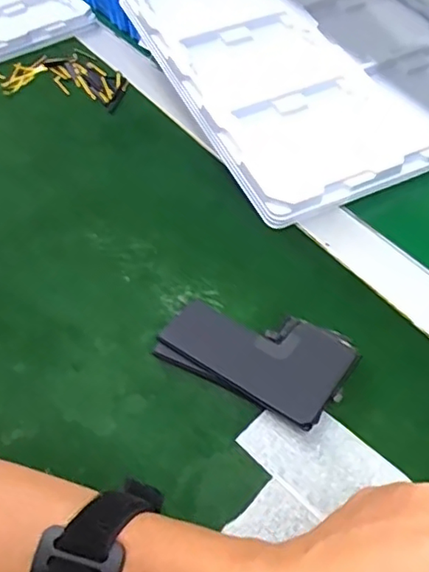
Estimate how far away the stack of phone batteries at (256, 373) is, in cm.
36.1
